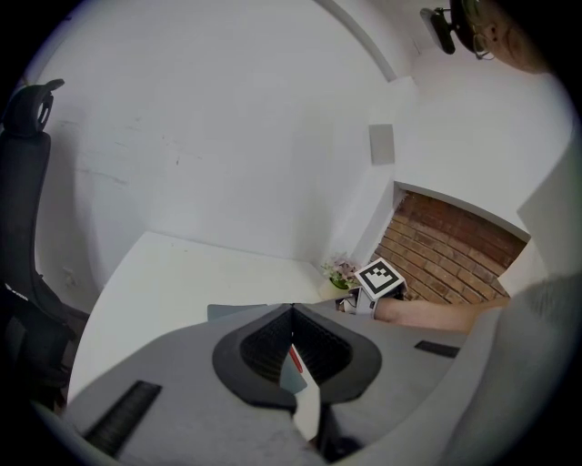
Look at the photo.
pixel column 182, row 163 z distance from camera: 14.0 inches
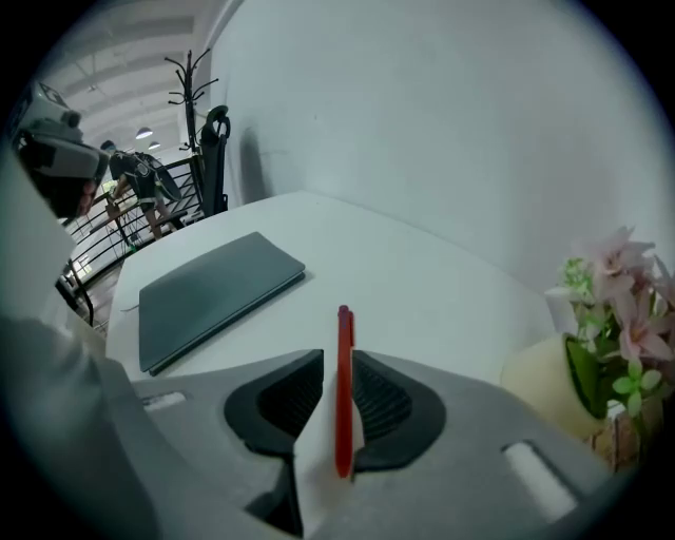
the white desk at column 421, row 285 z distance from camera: 8.5 inches
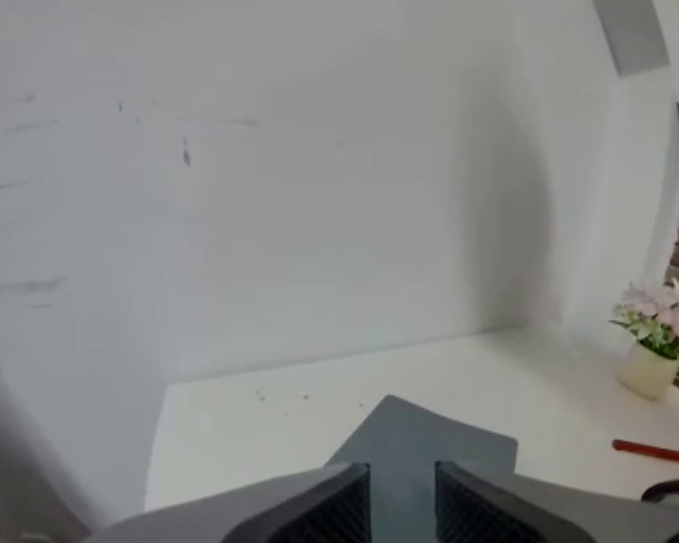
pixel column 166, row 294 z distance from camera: 11.9 inches
